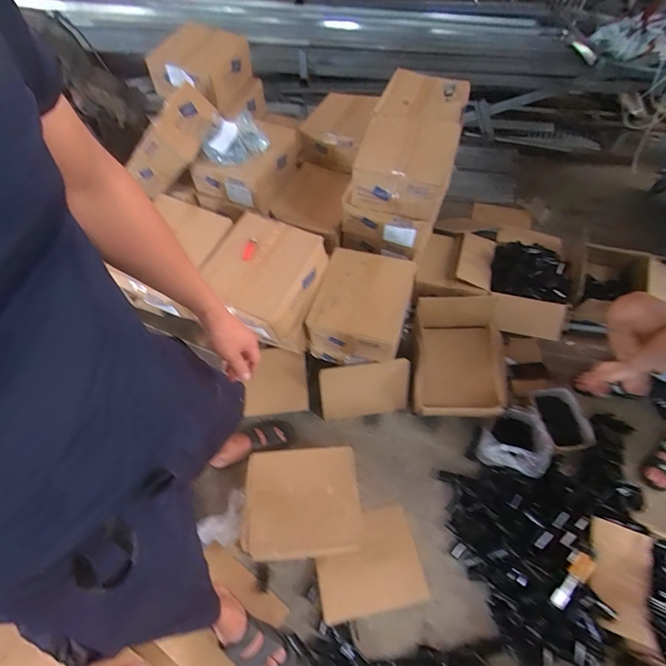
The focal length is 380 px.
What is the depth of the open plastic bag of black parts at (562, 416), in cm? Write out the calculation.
Opposite edges: (546, 388), (580, 450)
True size ≈ 25.3 cm
Apparent size = √((580 − 546)² + (450 − 388)²) = 71 px
Depth = focal length × true size ÷ apparent size = 380 × 25.3 ÷ 71 = 135.4 cm
